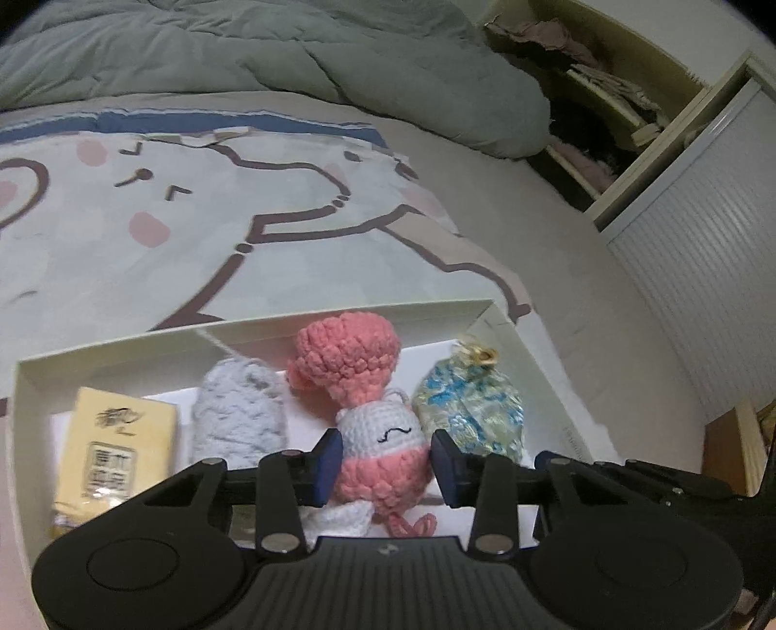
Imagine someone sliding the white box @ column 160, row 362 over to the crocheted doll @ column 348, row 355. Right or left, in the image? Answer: right
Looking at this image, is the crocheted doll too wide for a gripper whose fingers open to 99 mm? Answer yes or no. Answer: no
